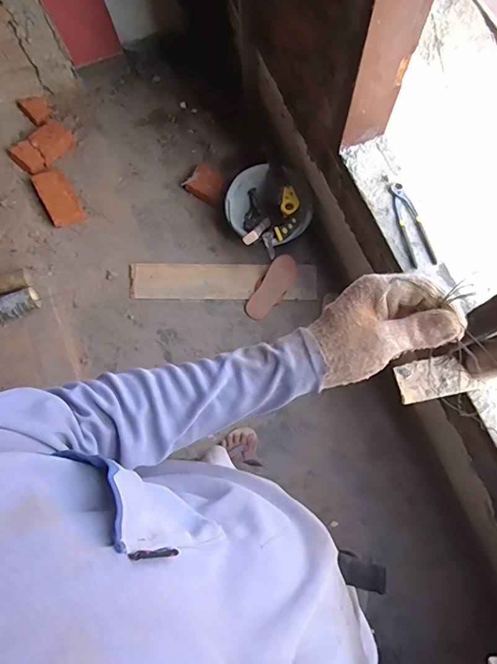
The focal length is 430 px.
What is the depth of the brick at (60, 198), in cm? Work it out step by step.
Edges: (43, 171), (72, 224)
Real span across the line of sight ≈ 20.8 cm
Span in pixels = √((72 - 43)² + (224 - 171)²) = 60 px
Distance = focal length · real span / span in pixels = 430 · 20.8 / 60 = 149.1 cm
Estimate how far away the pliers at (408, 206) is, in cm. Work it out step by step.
Edges: (398, 183), (432, 264)
Real span across the line of sight ≈ 20.2 cm
Span in pixels = √((432 - 398)² + (264 - 183)²) = 88 px
Distance = focal length · real span / span in pixels = 430 · 20.2 / 88 = 98.7 cm
